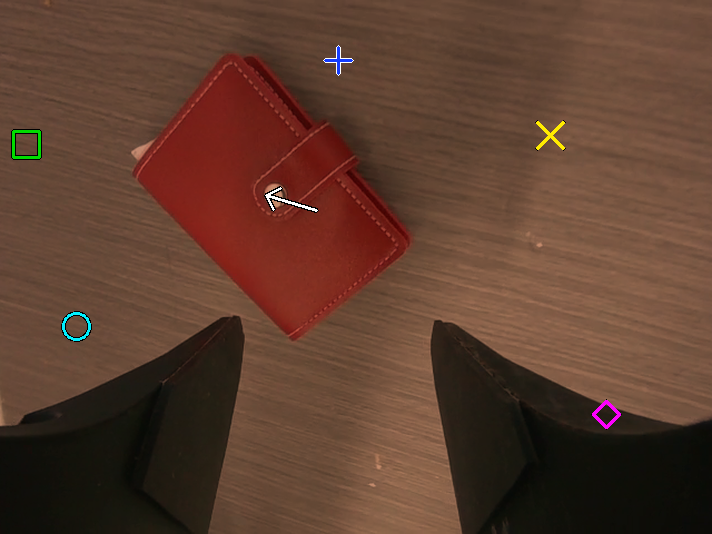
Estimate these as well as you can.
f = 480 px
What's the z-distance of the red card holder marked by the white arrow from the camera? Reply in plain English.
About 19.4 centimeters.

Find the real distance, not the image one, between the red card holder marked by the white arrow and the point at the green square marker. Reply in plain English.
Straight line: 13.9 centimeters.

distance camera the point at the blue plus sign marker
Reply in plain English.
19.2 centimeters.

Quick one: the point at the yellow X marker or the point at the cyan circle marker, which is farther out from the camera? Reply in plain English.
That's the point at the cyan circle marker.

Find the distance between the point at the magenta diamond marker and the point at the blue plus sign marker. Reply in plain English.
About 16.5 centimeters apart.

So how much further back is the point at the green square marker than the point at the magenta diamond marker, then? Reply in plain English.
Approximately 15.9 centimeters.

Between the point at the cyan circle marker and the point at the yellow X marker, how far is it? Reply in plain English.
That's roughly 26.4 centimeters.

